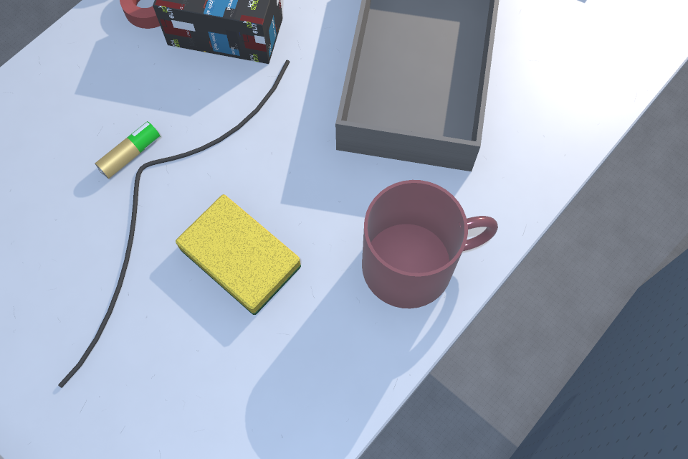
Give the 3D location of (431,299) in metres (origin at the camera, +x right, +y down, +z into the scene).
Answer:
(0.083, 0.067, 0.701)

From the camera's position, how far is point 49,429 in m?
0.672

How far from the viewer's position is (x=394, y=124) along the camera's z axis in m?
0.784

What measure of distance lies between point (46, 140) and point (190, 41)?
187 mm

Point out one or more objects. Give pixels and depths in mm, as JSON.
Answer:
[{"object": "sponge", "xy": [239, 254], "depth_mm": 708}, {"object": "mug", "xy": [416, 242], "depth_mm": 734}]

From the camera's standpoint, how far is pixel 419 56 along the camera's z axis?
81.6cm

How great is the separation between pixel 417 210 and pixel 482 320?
102.7cm

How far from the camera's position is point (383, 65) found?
0.812m

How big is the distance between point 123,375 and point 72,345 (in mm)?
59

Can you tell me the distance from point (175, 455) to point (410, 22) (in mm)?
523

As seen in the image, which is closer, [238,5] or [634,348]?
[238,5]

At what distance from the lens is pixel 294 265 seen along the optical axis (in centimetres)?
70.7

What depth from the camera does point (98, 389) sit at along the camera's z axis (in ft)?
2.249

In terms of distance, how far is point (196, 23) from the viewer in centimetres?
77.4

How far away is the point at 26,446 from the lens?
66.7 centimetres

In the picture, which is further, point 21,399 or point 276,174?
point 276,174

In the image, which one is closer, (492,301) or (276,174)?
(276,174)

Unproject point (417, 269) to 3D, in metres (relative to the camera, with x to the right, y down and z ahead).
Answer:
(0.072, 0.039, 0.723)
